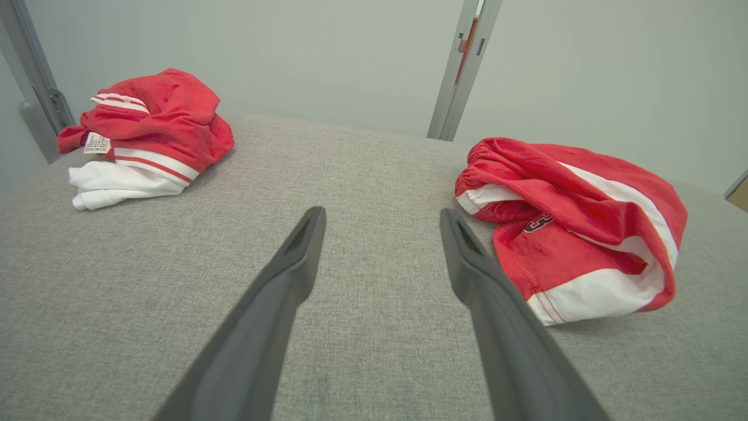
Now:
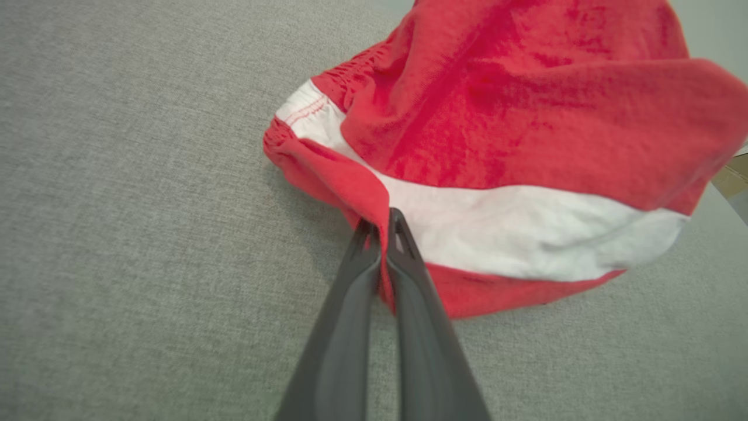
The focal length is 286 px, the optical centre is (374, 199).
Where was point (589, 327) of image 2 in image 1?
[639, 382]
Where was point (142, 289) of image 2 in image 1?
[293, 404]
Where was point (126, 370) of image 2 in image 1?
out of view
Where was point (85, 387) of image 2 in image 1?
out of view
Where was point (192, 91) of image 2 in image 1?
hidden
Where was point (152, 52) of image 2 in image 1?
[258, 224]
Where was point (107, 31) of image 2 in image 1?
[225, 215]
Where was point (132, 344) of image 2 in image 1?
out of view
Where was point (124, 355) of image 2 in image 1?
out of view
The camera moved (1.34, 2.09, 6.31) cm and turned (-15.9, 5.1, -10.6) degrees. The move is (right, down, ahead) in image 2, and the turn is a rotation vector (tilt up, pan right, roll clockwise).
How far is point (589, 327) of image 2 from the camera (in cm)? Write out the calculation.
In image 1: (639, 382)
Lens distortion: too large to triangulate
Depth by eye ≈ 16.3 cm
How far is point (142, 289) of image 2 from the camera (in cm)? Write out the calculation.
In image 1: (293, 404)
Lens distortion: too large to triangulate
Depth by eye ≈ 10.1 cm
